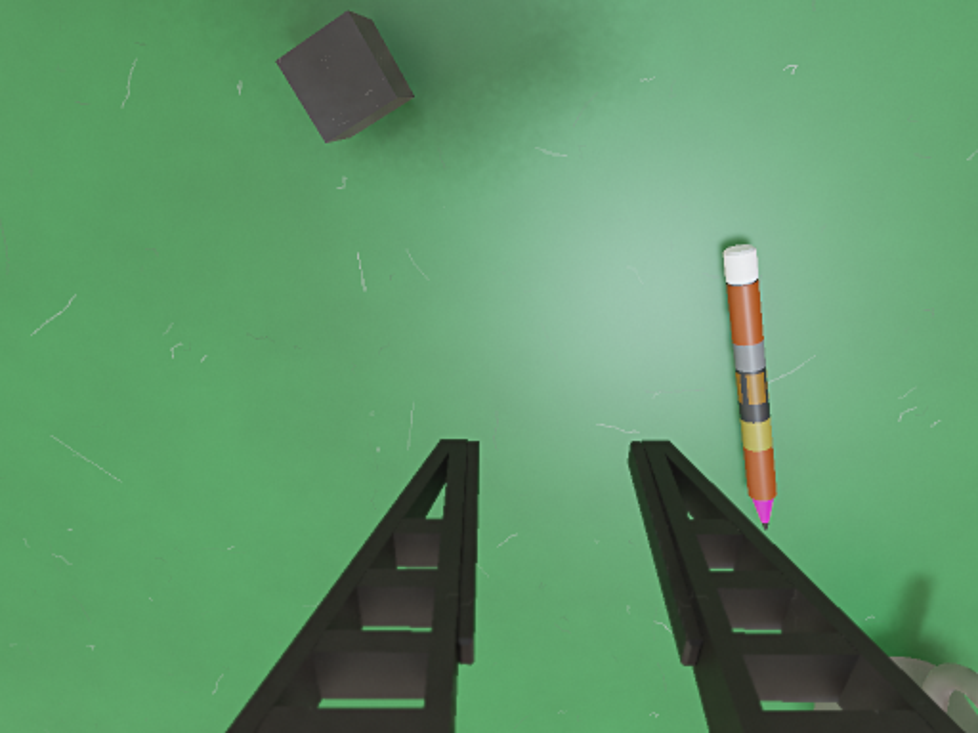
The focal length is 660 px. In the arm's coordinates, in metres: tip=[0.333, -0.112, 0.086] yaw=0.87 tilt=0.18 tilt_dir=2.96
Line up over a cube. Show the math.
Cube: at (344, 77)
Going straight down, the gripper lands at: (556, 244)
Error right in the picture ≈ -0.068 m
Error up in the picture ≈ 0.058 m
Picture right, in the arm's axes = (cos(yaw), sin(yaw)) = (cos(0.87), sin(0.87)) = (0.645, 0.764)
Picture up, in the arm's axes = (-sin(yaw), cos(yaw)) = (-0.764, 0.645)
Move = error right × picture right + error up × picture up = -0.068 × (0.645, 0.764) + 0.058 × (-0.764, 0.645) = (-0.088, -0.015) m
Goal = tip + move = (0.333, -0.112) + (-0.088, -0.015) = (0.245, -0.127) m
Distance to move = √((-0.088)² + (-0.015)²) = 0.089 m
Lined up before moving (within 0.02 m)? 0.089 ≥ 0.02, so no
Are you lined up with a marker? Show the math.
Marker: at (751, 375)
Going straight down, the gripper lands at: (556, 244)
Error right in the picture ≈ 0.076 m
Error up in the picture ≈ -0.046 m
Picture right, in the arm's axes = (cos(yaw), sin(yaw)) = (cos(0.87), sin(0.87)) = (0.645, 0.764)
Picture up, in the arm's axes = (-sin(yaw), cos(yaw)) = (-0.764, 0.645)
Move = error right × picture right + error up × picture up = 0.076 × (0.645, 0.764) + (-0.046) × (-0.764, 0.645) = (0.084, 0.028) m
Goal = tip + move = (0.333, -0.112) + (0.084, 0.028) = (0.417, -0.084) m
Distance to move = √(0.084² + 0.028²) = 0.089 m
Lined up (within 0.02 m)? 0.089 ≥ 0.02, so no
